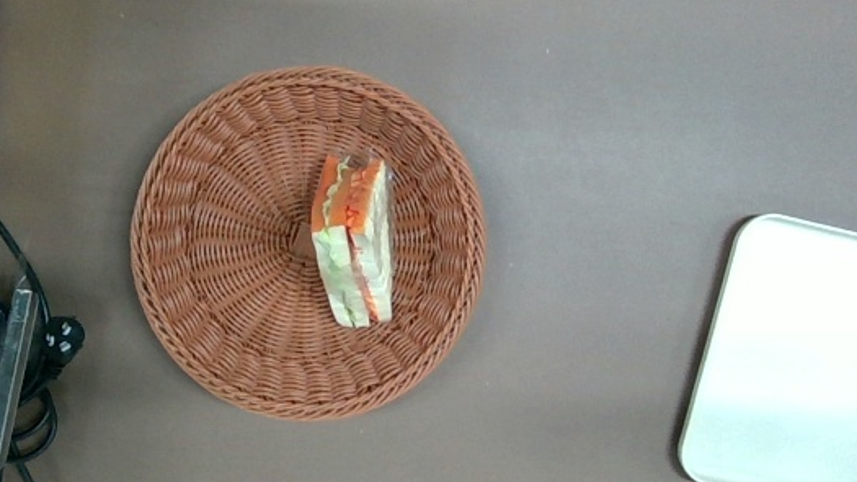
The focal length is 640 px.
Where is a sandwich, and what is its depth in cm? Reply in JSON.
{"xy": [350, 208], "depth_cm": 46.6}
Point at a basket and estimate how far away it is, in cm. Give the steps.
Position in the image: (227, 278)
Edges: (131, 243), (484, 243)
Apparent size = 484 - 131 = 353 px
True size ≈ 29.0 cm
Distance from the camera = focal length · true size / apparent size = 640 · 29.0 / 353 = 52.6 cm
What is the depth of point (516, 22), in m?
0.567
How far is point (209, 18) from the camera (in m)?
0.555
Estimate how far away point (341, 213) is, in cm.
46.1
